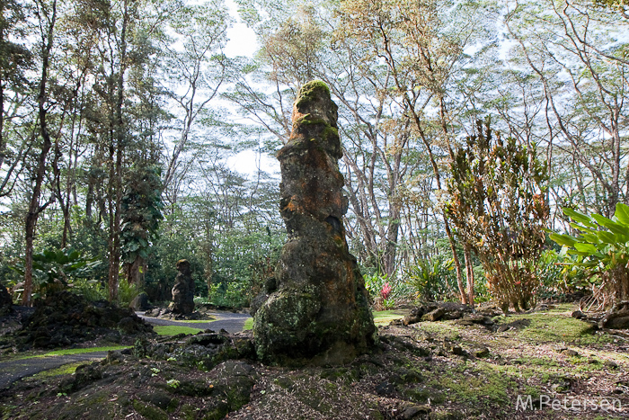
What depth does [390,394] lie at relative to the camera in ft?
8.65

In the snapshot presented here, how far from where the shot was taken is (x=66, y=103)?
823 cm

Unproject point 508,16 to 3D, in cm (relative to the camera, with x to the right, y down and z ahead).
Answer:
(712, -710, 1398)

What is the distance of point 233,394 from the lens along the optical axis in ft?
8.39

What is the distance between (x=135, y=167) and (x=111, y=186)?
85cm

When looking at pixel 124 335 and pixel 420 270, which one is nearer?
pixel 124 335

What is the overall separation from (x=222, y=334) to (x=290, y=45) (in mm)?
12244

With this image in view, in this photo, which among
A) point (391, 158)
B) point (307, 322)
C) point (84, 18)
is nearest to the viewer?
point (307, 322)

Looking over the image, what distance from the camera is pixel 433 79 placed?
727 centimetres

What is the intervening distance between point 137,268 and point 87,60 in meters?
5.73

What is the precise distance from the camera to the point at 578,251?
4.61 meters

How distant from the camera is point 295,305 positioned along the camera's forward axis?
120 inches

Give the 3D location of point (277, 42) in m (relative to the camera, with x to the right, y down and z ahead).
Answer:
(-1.36, -6.11, 13.90)

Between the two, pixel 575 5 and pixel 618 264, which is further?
pixel 575 5

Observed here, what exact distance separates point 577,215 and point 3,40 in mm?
9133

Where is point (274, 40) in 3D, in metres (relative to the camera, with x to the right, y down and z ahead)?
(-1.46, -6.21, 13.91)

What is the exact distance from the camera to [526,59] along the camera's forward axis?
15.9 meters

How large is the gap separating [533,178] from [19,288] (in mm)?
10447

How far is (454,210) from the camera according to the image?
580 cm

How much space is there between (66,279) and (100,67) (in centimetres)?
462

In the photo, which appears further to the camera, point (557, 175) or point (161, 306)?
point (557, 175)

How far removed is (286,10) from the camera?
14820 mm

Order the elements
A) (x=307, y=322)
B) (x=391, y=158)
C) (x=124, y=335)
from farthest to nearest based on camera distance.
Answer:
(x=391, y=158) > (x=124, y=335) > (x=307, y=322)
